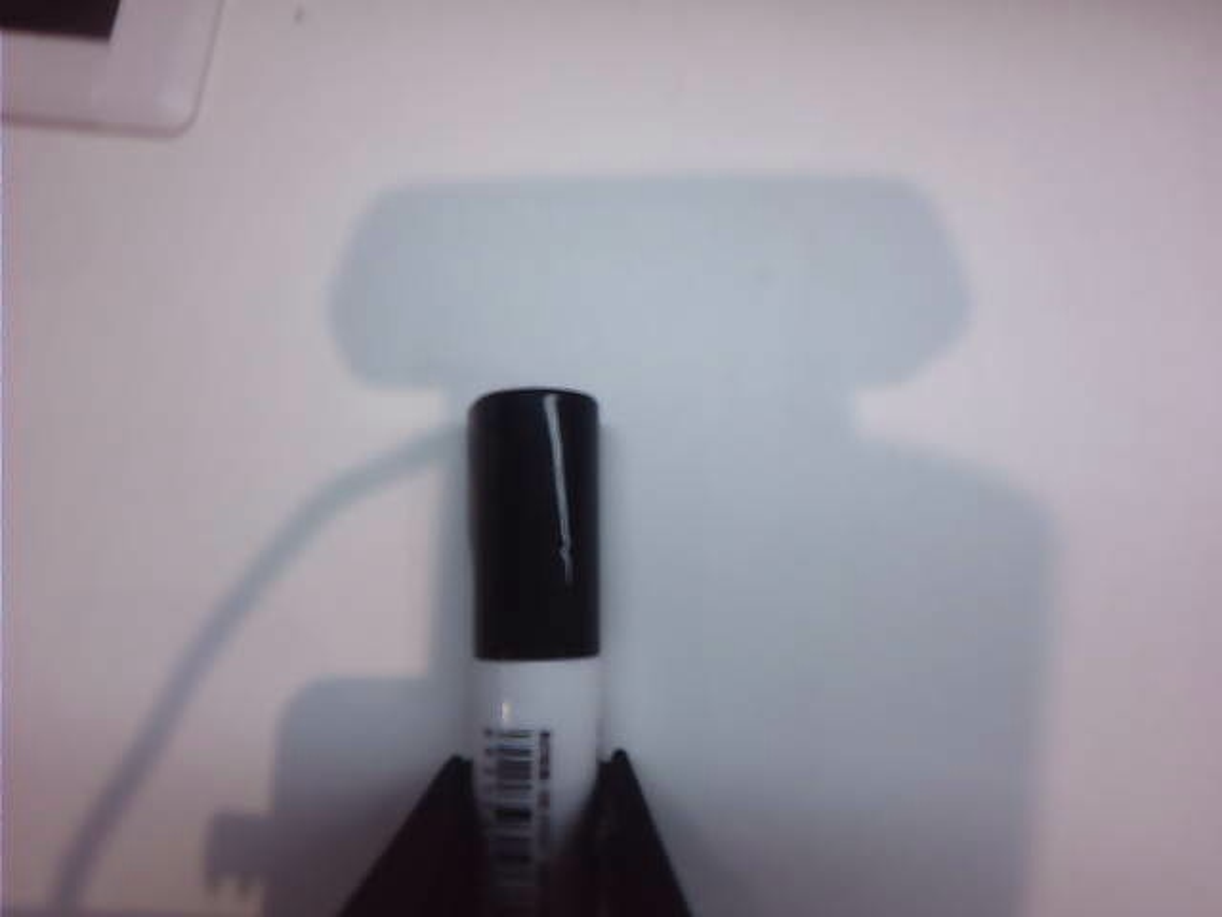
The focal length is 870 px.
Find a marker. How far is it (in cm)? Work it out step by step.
Position in the image: (531, 438)
Opposite edges: (477, 652), (599, 650)
Size in the image = sqrt((599 - 477)**2 + (652 - 650)**2) = 122 px
Real size ~ 1.4 cm
Distance from the camera = focal length * real size / size in the image = 870 * 1.4 / 122 = 10.0 cm
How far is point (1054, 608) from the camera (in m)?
0.108
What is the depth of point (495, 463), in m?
0.099
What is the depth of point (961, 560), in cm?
11.0
